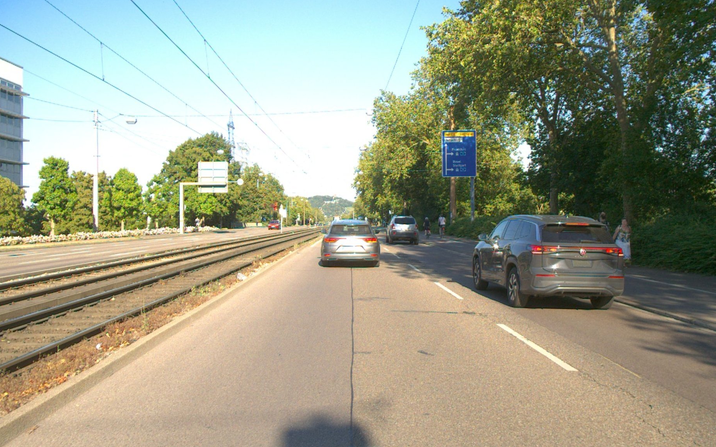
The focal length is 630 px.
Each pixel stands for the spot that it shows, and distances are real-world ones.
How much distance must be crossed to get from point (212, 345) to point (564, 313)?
6065mm

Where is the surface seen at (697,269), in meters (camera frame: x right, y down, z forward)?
(9.19, 1.19, 17.01)

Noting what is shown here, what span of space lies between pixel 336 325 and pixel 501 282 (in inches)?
189

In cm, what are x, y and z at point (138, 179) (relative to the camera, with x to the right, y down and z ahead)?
(-2322, -443, 6645)

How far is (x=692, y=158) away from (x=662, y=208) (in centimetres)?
184

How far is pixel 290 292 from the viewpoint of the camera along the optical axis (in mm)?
12761

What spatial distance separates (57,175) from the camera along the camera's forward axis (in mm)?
52317

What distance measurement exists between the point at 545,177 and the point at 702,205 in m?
12.4

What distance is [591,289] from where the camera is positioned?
990 centimetres

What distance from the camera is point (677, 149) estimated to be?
21046 millimetres

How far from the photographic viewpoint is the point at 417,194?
243 feet

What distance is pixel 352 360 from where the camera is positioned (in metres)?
6.95

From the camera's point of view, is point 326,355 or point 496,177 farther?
point 496,177

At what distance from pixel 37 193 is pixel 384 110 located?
1184 inches

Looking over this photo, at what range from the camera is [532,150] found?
37.7 meters

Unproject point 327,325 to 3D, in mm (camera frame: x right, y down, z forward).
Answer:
(-431, 1379, 8874)

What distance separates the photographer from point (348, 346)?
7465 millimetres

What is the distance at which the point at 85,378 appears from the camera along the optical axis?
5516 millimetres

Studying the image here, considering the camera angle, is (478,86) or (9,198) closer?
(478,86)

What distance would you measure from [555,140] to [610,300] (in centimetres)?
2348

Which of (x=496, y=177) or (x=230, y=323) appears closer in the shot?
(x=230, y=323)

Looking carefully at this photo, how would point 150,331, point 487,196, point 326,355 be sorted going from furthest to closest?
1. point 487,196
2. point 150,331
3. point 326,355

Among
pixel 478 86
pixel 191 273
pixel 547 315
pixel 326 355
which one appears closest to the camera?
pixel 326 355
